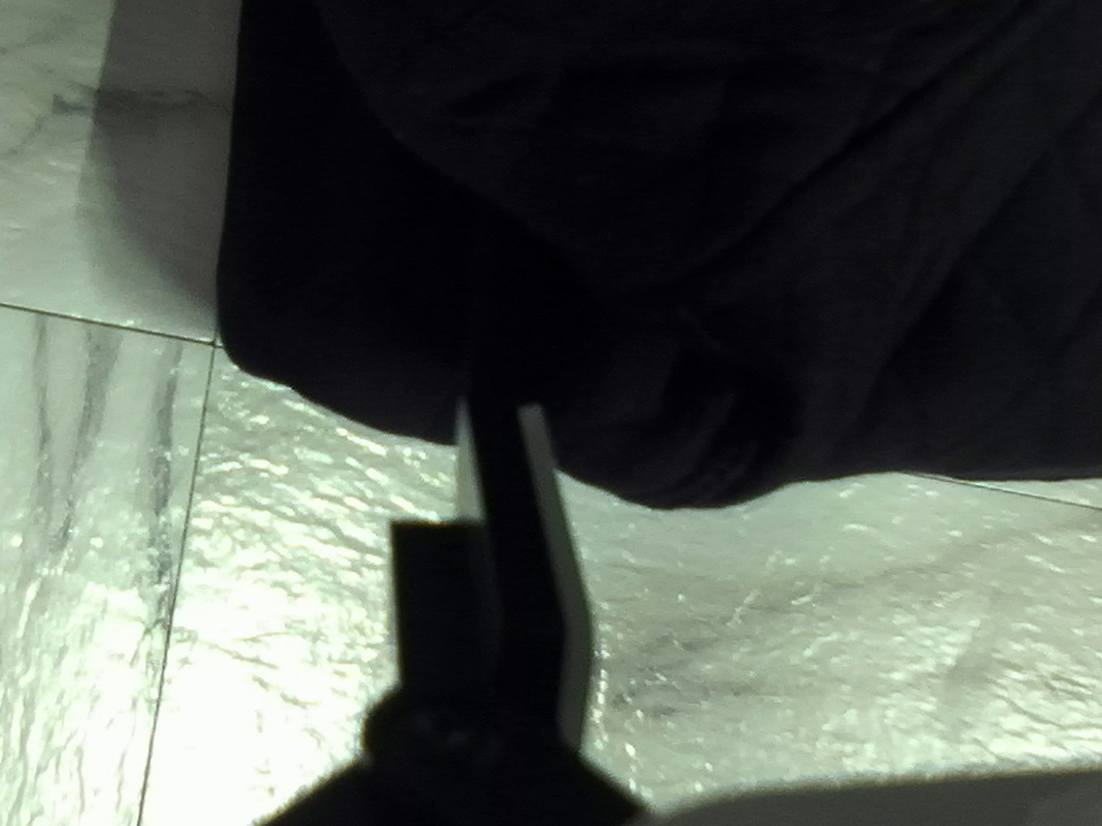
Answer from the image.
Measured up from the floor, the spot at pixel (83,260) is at 0.0 centimetres.
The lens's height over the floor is 24.0 centimetres.
